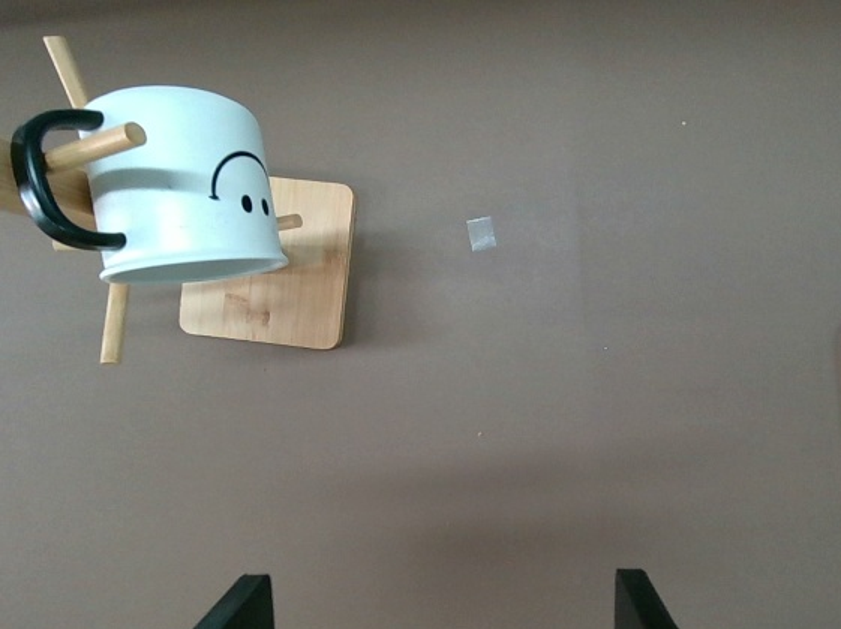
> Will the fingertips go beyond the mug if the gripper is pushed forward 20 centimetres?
yes
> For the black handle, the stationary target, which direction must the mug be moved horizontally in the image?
left
